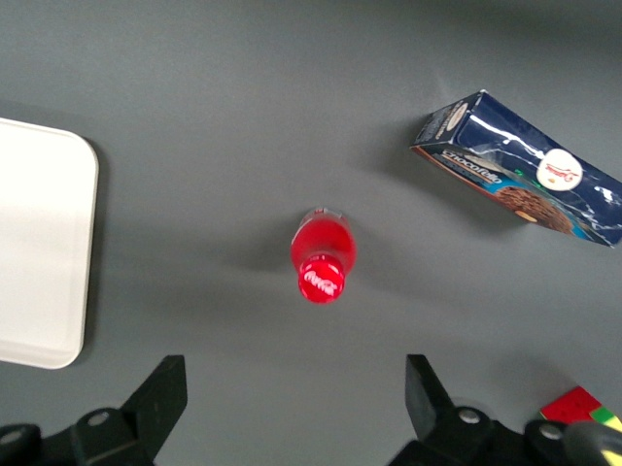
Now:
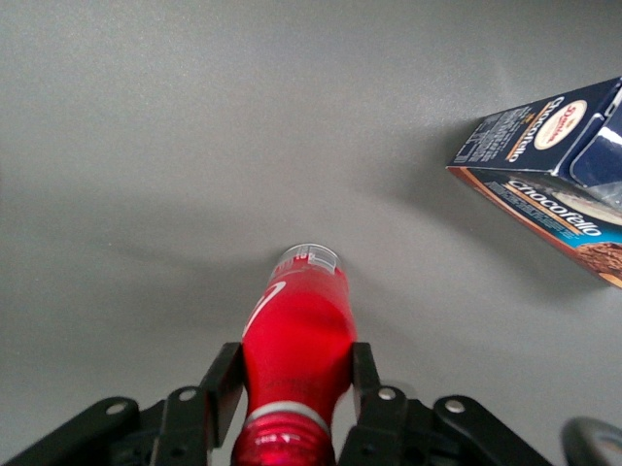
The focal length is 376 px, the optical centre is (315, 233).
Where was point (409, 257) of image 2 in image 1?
[389, 210]
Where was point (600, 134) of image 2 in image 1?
[470, 120]
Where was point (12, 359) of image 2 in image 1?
[122, 297]
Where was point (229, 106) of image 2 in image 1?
[264, 115]
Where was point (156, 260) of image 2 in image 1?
[219, 222]
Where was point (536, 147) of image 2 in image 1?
[447, 129]
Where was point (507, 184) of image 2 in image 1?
[443, 154]
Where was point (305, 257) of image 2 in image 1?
[322, 210]
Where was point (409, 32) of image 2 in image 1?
[379, 60]
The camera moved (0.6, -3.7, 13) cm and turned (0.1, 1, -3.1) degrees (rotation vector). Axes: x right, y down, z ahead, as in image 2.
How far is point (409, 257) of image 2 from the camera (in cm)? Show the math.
Match in image 1: (389, 210)
Lens distortion: small
With the camera's turn undone = (389, 210) rotated by (-0.1, -1, 3.1) degrees = (383, 215)
Shift in y = 215 - 257 = -42 px
Pixels from centre = 215 - 233 = -18 px
Depth = (focal length * move down - pixels from centre * move ahead) / shift = (376 * (-3.7) - (-18) * 13) / (-42) = (-1391.2 - (-234)) / (-42) = -1157.2 / (-42) = 27.6 cm
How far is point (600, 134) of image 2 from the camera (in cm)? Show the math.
Match in image 1: (470, 120)
Lens distortion: small
With the camera's turn undone = (470, 120) rotated by (-0.1, -1, 3.1) degrees = (468, 130)
Shift in x = 468 - 600 = -132 px
Pixels from centre = 468 - 315 = 153 px
Depth = (focal length * move right - pixels from centre * move ahead) / shift = (376 * 0.6 - 153 * 13) / (-132) = (225.6 - 1989) / (-132) = -1763.4 / (-132) = 13.4 cm
